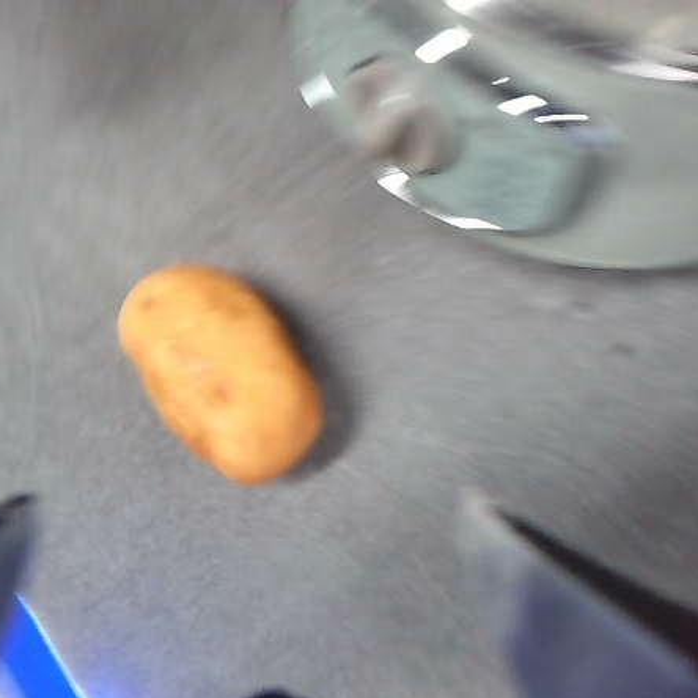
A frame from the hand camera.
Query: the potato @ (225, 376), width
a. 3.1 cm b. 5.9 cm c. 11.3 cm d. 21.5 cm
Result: b
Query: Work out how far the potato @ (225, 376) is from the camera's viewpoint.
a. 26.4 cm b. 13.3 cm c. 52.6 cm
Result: a
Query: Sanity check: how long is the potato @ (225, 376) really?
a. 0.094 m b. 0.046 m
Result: a
